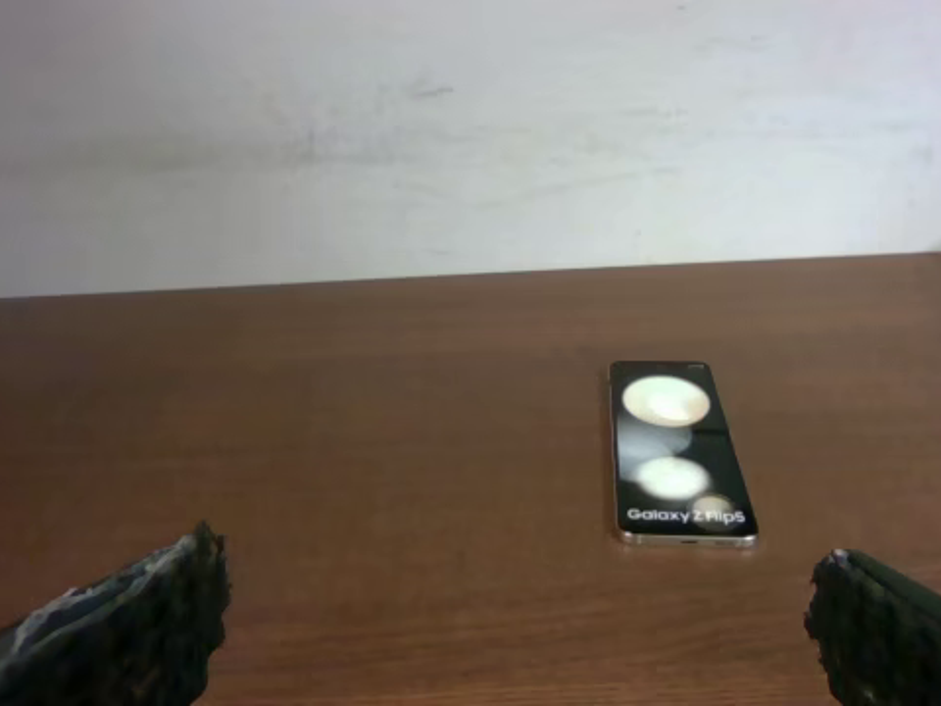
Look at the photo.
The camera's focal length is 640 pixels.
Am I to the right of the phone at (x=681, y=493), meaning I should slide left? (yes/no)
no

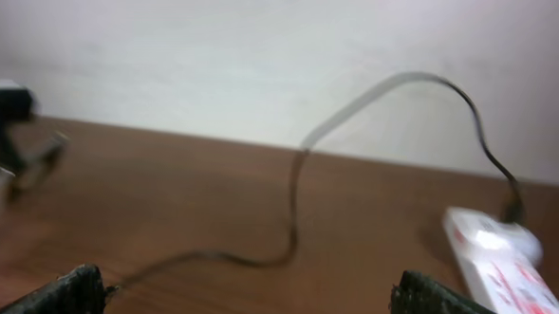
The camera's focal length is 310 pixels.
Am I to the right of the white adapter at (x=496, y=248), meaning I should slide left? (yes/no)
no

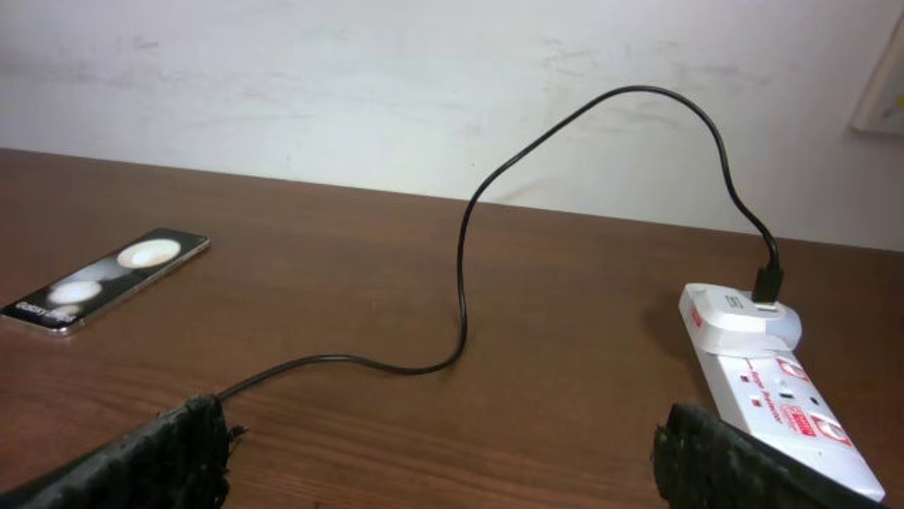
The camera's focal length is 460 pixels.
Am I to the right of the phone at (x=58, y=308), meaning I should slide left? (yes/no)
yes

